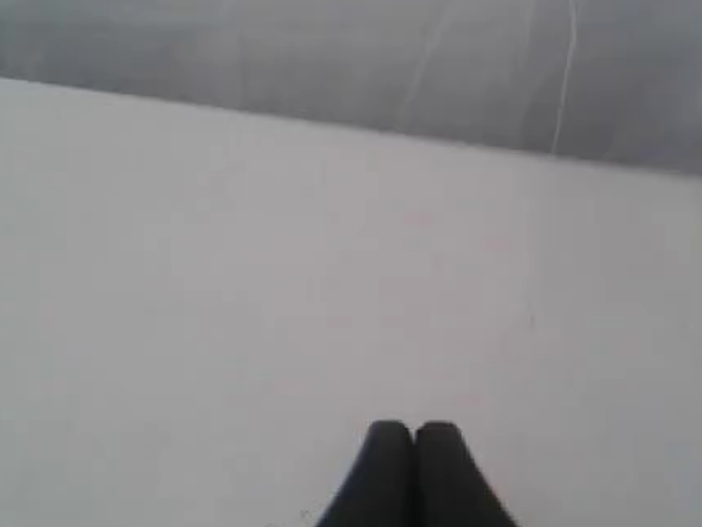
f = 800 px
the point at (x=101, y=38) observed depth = 0.704 m
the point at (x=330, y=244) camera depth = 0.533 m
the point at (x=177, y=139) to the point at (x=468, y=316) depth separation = 0.183 m
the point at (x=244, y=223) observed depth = 0.546 m
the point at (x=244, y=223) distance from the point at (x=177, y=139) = 0.151 m
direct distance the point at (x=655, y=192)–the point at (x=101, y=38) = 0.498 m
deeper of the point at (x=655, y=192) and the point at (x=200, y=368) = The point at (x=655, y=192)
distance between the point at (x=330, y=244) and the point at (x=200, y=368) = 0.155 m
